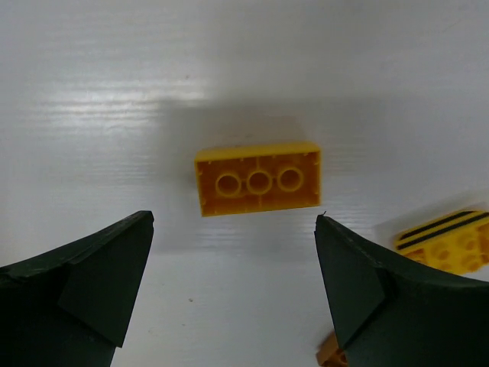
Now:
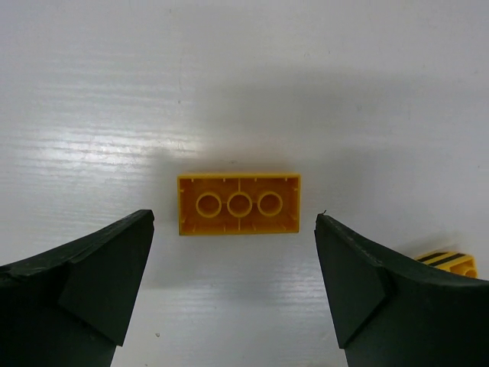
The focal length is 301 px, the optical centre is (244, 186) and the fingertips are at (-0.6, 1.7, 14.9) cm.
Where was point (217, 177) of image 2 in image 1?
[234, 157]
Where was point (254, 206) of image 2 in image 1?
[274, 183]
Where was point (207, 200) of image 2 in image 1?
[226, 180]
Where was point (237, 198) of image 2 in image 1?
[256, 176]
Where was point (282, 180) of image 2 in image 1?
[301, 155]
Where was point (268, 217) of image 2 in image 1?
[289, 193]
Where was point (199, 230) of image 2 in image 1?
[220, 211]
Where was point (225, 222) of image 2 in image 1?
[245, 200]
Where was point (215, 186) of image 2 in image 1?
[233, 165]
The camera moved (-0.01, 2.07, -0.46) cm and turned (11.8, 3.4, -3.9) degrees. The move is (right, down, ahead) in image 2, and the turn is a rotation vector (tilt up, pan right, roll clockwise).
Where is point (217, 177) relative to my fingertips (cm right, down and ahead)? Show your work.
Same point in image 1: (234, 157)
Lens distortion: small
With the camera's turn undone = (234, 157) rotated by (-11.8, -3.4, 3.9) degrees = (216, 218)
Parallax in y = 218 - 177 = 41 px
Pixels from centre = 218 - 186 = 32 px
Depth = (focal length * move down - pixels from centre * move ahead) / parallax = (301 * 2.07 - 32 * (-0.46)) / 41 = (623.07 - (-14.72)) / 41 = 637.79 / 41 = 15.6 cm
Right of the camera = (x - centre x) * depth / focal length = (217 - 244) * 15.6 / 301 = -1.4 cm
Down from the camera = (y - centre y) * depth / focal length = (177 - 186) * 15.6 / 301 = -0.5 cm
From the fingertips = (right, down, depth) - fingertips = (-1.4, -0.5, 15.6) - (-0.6, 1.7, 14.9) = (-0.8, -2.2, 0.7) cm
Between the fingers? no
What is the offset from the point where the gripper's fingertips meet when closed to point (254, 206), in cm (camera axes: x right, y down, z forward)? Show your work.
Same point in image 1: (274, 183)
Lens distortion: small
With the camera's turn undone = (274, 183) rotated by (-11.8, -3.4, 3.9) degrees = (254, 247)
Parallax in y = 247 - 206 = 41 px
Pixels from centre = 247 - 186 = 61 px
Depth = (focal length * move down - pixels from centre * move ahead) / parallax = (301 * 2.07 - 61 * (-0.46)) / 41 = (623.07 - (-28.06)) / 41 = 651.13 / 41 = 15.9 cm
Right of the camera = (x - centre x) * depth / focal length = (254 - 244) * 15.9 / 301 = 0.5 cm
Down from the camera = (y - centre y) * depth / focal length = (206 - 186) * 15.9 / 301 = 1.1 cm
From the fingertips = (right, down, depth) - fingertips = (0.5, 1.1, 15.9) - (-0.6, 1.7, 14.9) = (1.1, -0.6, 1.0) cm
Between the fingers? maybe
